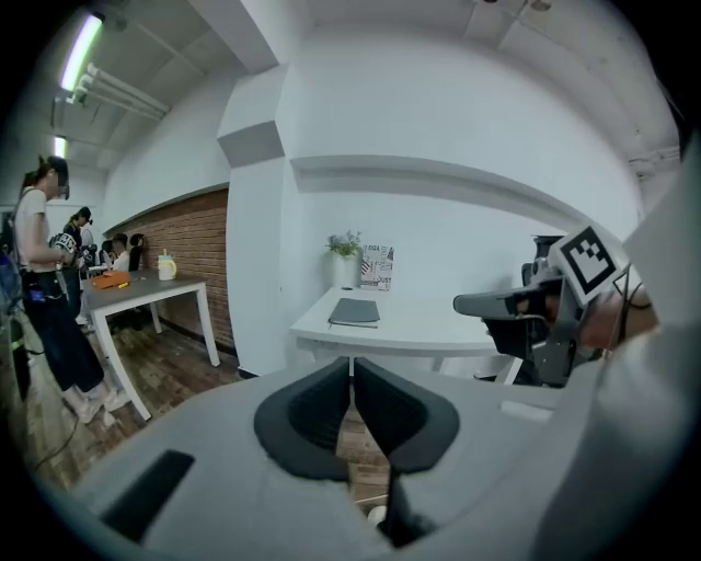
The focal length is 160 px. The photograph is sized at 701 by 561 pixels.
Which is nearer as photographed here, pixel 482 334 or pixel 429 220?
pixel 482 334

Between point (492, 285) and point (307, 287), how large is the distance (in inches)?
48.92

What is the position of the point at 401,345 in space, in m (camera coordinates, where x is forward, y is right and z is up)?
(0.413, 0.134, -0.179)

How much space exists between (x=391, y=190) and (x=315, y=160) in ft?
1.551

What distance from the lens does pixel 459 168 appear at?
720 mm

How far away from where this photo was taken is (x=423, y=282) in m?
0.967

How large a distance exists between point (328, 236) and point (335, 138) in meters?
0.564

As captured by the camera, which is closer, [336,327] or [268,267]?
[336,327]

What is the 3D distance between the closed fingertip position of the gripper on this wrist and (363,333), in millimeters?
348

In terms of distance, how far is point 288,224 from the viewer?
89.5cm

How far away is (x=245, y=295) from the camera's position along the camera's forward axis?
92.6 cm

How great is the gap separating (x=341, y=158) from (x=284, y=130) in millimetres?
352

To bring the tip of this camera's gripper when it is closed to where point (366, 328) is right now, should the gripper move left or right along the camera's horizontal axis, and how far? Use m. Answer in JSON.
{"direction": "right", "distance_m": 0.037}

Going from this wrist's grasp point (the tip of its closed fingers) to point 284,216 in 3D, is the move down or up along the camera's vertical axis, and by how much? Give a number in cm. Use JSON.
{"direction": "up", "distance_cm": 39.7}

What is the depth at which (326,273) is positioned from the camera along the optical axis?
3.379ft

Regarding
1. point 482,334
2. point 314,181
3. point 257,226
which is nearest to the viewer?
point 482,334

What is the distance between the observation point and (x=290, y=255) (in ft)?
3.151

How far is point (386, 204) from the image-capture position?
922 millimetres

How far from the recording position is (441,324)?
50.8cm

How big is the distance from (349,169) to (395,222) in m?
0.439

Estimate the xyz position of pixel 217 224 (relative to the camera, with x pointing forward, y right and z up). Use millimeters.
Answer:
(1103, -1093, 449)

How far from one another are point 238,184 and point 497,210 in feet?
5.459

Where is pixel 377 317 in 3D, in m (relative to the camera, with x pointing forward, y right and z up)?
(0.530, 0.086, -0.126)

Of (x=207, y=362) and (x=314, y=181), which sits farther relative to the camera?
(x=207, y=362)

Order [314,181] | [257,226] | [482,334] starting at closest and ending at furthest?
[482,334]
[257,226]
[314,181]

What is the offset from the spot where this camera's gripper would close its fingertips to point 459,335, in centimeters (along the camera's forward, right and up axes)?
(32.0, 31.7, -11.8)

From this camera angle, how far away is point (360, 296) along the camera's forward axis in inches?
31.91
